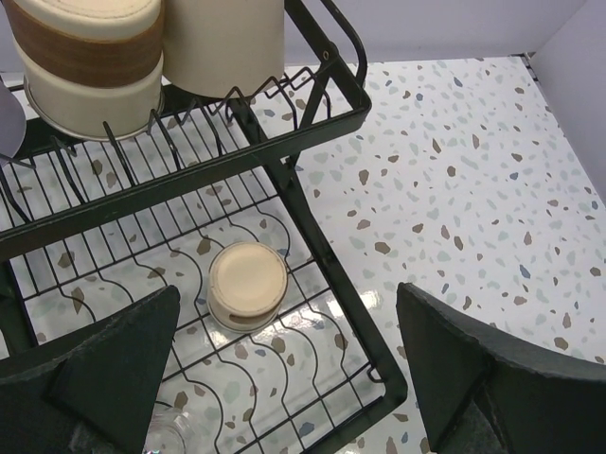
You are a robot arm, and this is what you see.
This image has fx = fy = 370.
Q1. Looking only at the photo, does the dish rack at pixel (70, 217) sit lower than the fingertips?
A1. no

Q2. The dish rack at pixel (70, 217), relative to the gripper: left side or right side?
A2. left

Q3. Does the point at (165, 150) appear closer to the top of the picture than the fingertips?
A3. yes

